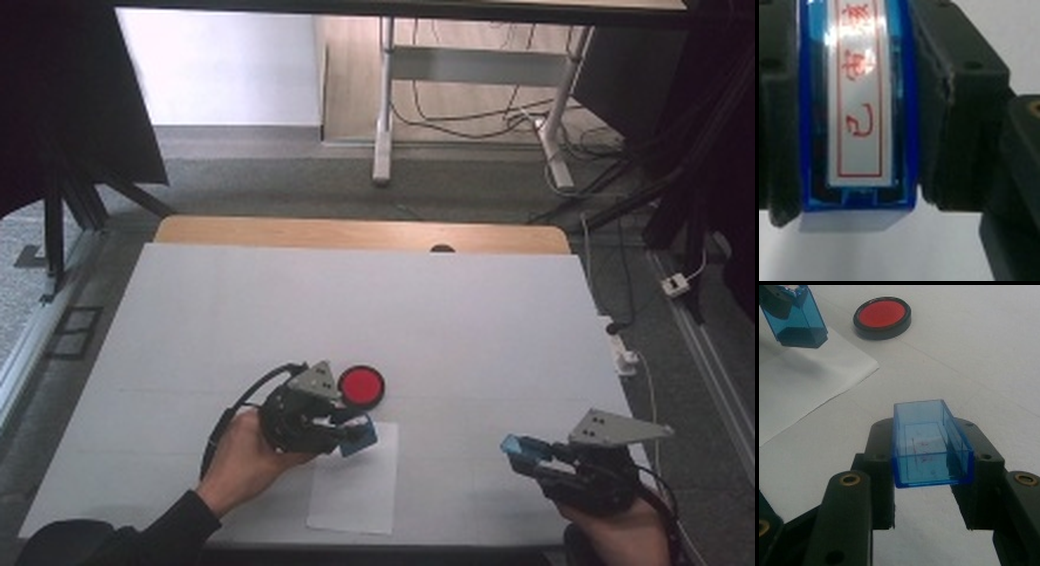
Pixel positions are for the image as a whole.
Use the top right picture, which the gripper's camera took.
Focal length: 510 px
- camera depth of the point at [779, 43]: 8 cm
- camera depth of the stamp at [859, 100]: 8 cm
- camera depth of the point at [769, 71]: 8 cm
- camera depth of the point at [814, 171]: 9 cm
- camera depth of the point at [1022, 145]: 8 cm
